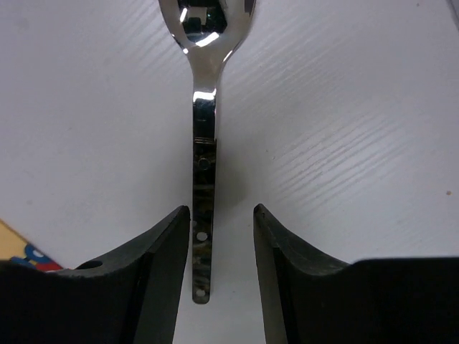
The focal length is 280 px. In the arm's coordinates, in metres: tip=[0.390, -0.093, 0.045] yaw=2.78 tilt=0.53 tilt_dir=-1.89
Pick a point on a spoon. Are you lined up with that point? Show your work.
Spoon: at (208, 28)
Where the gripper would land: (223, 196)
Gap right in the picture ≈ -0.004 m
Gap up in the picture ≈ 0.087 m
Picture right, in the arm's axes = (cos(yaw), sin(yaw)) = (cos(2.78), sin(2.78)) = (-0.935, 0.354)
Picture up, in the arm's axes = (-sin(yaw), cos(yaw)) = (-0.354, -0.935)
Move = gap right × picture right + gap up × picture up = -0.004 × (-0.935, 0.354) + 0.087 × (-0.354, -0.935) = (-0.027, -0.083) m
Target = tip + move = (0.390, -0.093) + (-0.027, -0.083) = (0.363, -0.176) m
Length of the move = √((-0.027)² + (-0.083)²) = 0.087 m
Lined up (within 0.02 m)? 0.087 ≥ 0.02, so no
